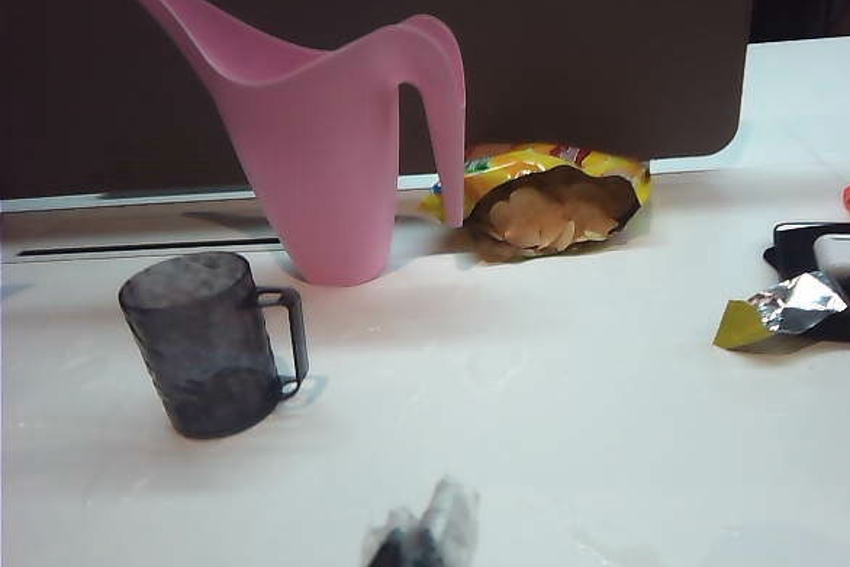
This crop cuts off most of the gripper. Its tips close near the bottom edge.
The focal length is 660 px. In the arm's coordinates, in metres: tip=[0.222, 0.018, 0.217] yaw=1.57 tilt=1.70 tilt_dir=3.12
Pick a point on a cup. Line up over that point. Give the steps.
Cup: at (205, 345)
Going straight down, the gripper lands: below the image
Error right in the image ≈ -0.166 m
Error up in the image ≈ 0.269 m
Image right, in the arm's axes = (cos(yaw), sin(yaw)) = (cos(1.57), sin(1.57)) = (0.001, 1.000)
Image up, in the arm's axes = (-sin(yaw), cos(yaw)) = (-1.000, 0.001)
Move = error right × image right + error up × image up = -0.166 × (0.001, 1.000) + 0.269 × (-1.000, 0.001) = (-0.269, -0.166) m
Target = tip + move = (0.222, 0.018) + (-0.269, -0.166) = (-0.047, -0.148) m
Length of the move = √((-0.269)² + (-0.166)²) = 0.316 m
Already lined up (within 0.02 m)? 0.316 ≥ 0.02, so no
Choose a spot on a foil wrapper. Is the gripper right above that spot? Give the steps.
Foil wrapper: at (784, 311)
Going straight down, the gripper lands: below the image
Error right in the image ≈ 0.200 m
Error up in the image ≈ 0.333 m
Image right, in the arm's axes = (cos(yaw), sin(yaw)) = (cos(1.57), sin(1.57)) = (0.001, 1.000)
Image up, in the arm's axes = (-sin(yaw), cos(yaw)) = (-1.000, 0.001)
Move = error right × image right + error up × image up = 0.200 × (0.001, 1.000) + 0.333 × (-1.000, 0.001) = (-0.333, 0.200) m
Target = tip + move = (0.222, 0.018) + (-0.333, 0.200) = (-0.111, 0.218) m
Length of the move = √((-0.333)² + 0.200²) = 0.388 m
Lined up (within 0.02 m)? 0.388 ≥ 0.02, so no
